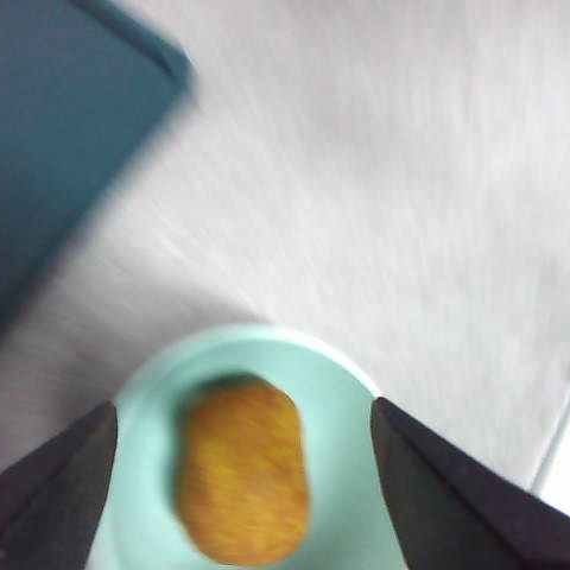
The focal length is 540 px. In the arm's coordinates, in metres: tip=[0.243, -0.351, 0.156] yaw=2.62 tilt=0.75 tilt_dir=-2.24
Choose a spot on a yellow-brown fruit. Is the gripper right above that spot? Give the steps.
Yellow-brown fruit: at (244, 469)
Going straight down, the gripper lands at: (220, 449)
Gap right in the picture ≈ 0.009 m
Gap up in the picture ≈ -0.008 m
Picture right, in the arm's axes = (cos(yaw), sin(yaw)) = (cos(2.62), sin(2.62)) = (-0.867, 0.498)
Picture up, in the arm's axes = (-sin(yaw), cos(yaw)) = (-0.498, -0.867)
Move = gap right × picture right + gap up × picture up = 0.009 × (-0.867, 0.498) + (-0.008) × (-0.498, -0.867) = (-0.004, 0.011) m
Goal = tip + move = (0.243, -0.351) + (-0.004, 0.011) = (0.239, -0.340) m
Length of the move = √((-0.004)² + 0.011²) = 0.012 m
Lined up (within 0.02 m)? 0.012 < 0.02, so yes
